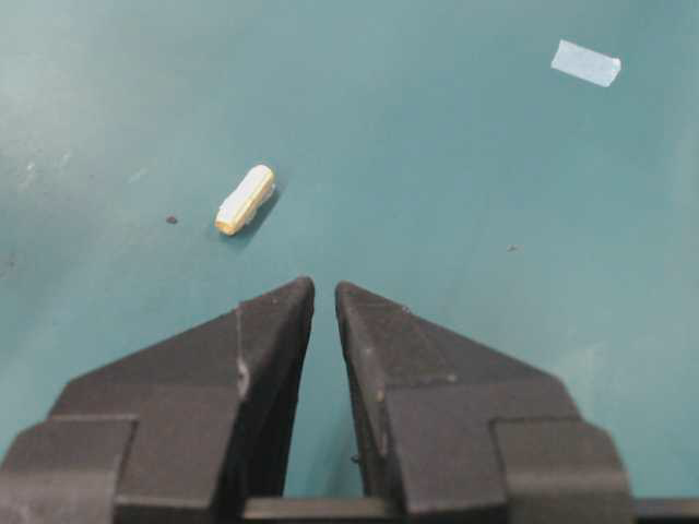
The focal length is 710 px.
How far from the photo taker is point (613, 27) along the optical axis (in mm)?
282

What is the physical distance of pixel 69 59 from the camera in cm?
22.4

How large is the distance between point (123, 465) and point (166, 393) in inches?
0.49

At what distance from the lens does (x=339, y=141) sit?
0.228 metres

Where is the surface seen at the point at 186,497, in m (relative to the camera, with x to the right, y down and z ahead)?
(-0.016, 0.022, 0.070)

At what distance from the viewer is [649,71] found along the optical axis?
0.897 feet

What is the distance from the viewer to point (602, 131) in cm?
25.2

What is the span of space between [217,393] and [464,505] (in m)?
0.031

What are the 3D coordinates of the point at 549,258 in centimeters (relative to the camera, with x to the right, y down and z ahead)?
(6.4, -0.4, 22.2)

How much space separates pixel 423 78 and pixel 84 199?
0.397 feet

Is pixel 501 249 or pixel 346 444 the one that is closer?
pixel 346 444

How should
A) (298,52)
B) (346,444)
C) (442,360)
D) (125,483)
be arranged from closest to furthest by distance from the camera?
(125,483) < (442,360) < (346,444) < (298,52)

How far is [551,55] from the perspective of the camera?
0.267 meters

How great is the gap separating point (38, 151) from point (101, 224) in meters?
0.031

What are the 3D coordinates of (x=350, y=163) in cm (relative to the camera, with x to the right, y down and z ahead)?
(0.2, -3.4, 22.5)

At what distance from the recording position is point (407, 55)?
252mm

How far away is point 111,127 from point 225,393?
6.10 inches

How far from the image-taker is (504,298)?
0.696ft

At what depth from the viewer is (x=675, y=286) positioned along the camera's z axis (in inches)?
8.89

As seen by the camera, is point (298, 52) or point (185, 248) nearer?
point (185, 248)

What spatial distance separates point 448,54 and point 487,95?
0.022 meters

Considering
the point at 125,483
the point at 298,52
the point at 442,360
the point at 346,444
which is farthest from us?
the point at 298,52

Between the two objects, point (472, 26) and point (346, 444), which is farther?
point (472, 26)
